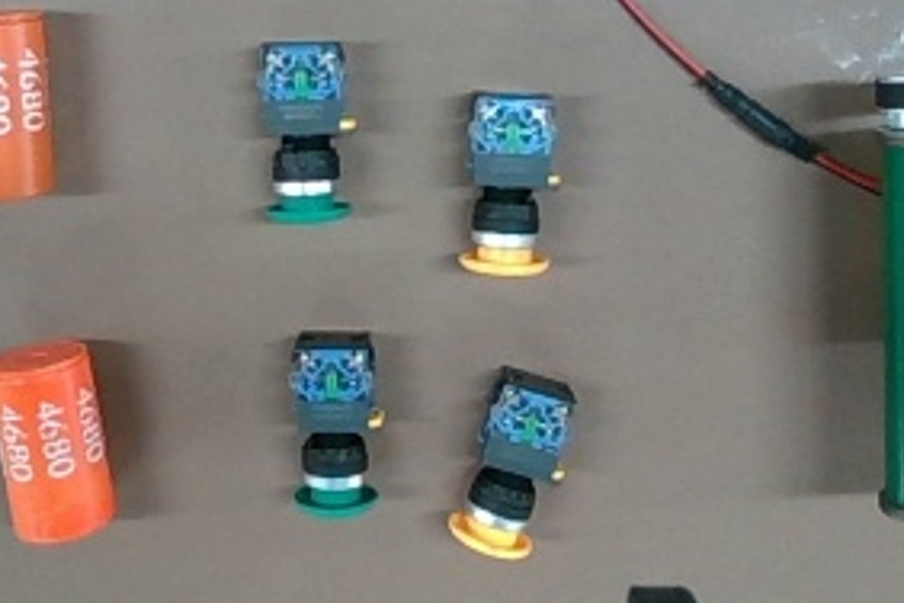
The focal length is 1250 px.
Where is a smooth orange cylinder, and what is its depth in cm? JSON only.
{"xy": [40, 386], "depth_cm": 54.0}
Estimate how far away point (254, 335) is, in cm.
57.5
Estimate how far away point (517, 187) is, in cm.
52.9
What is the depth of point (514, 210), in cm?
53.0
